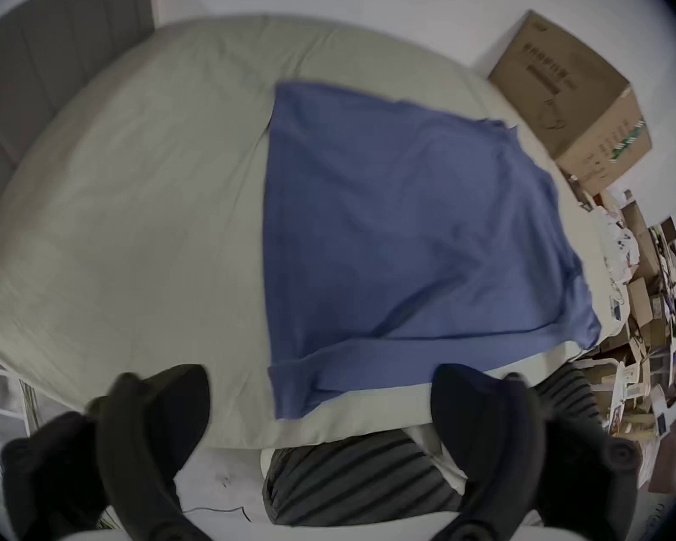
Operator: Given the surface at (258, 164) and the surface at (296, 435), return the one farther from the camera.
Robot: The surface at (258, 164)
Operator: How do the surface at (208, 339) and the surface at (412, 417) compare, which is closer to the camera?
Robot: The surface at (208, 339)
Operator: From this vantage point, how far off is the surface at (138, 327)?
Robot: 161 millimeters
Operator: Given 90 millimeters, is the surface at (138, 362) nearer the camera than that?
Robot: No
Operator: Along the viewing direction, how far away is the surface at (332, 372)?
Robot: 196 millimeters
